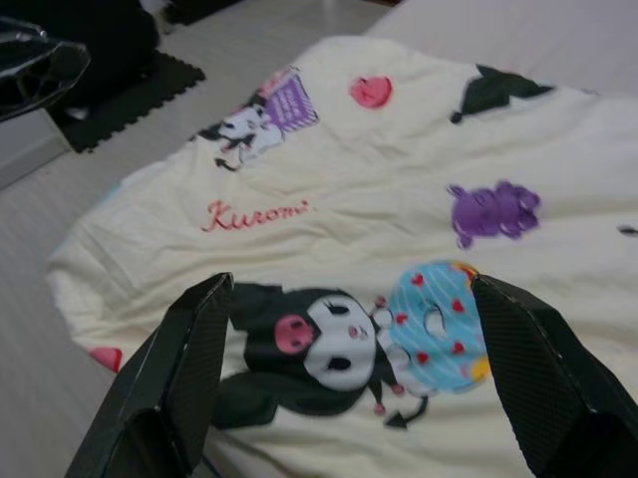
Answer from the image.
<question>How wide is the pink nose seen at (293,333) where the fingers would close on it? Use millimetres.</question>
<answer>About 40mm.</answer>
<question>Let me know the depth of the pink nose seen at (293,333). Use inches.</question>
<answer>About 16in.</answer>
